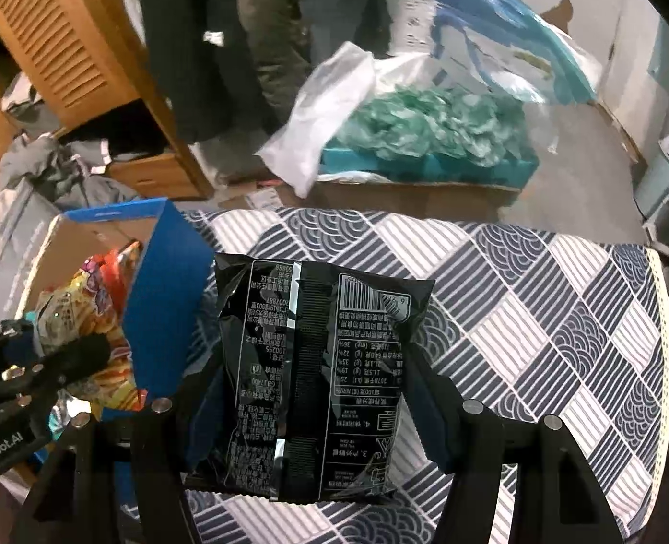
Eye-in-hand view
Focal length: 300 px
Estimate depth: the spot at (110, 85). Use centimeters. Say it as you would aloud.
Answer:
Forty-four centimetres.
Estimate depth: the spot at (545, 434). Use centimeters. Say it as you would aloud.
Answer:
Six centimetres.
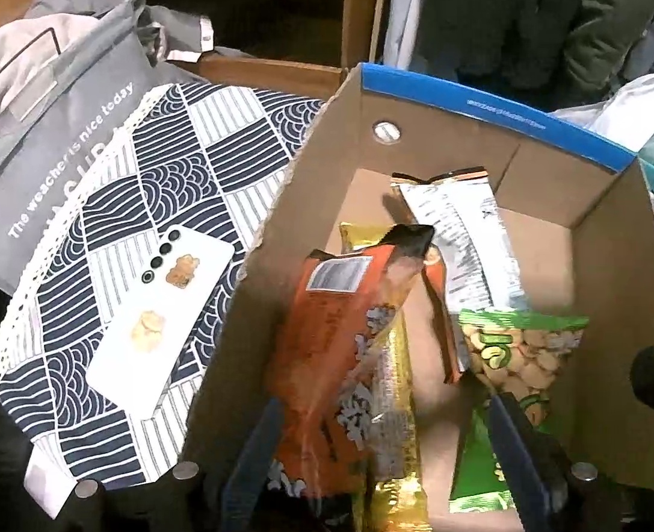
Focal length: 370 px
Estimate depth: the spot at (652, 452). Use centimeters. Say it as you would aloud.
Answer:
Twelve centimetres.
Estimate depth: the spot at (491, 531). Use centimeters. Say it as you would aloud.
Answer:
Eighteen centimetres.
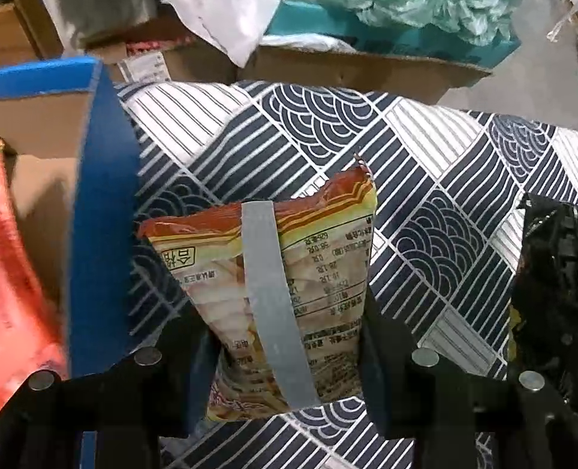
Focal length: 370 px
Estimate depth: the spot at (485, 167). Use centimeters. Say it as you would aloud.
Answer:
Twenty-nine centimetres.
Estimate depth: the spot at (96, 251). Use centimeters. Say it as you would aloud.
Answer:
Sixteen centimetres.
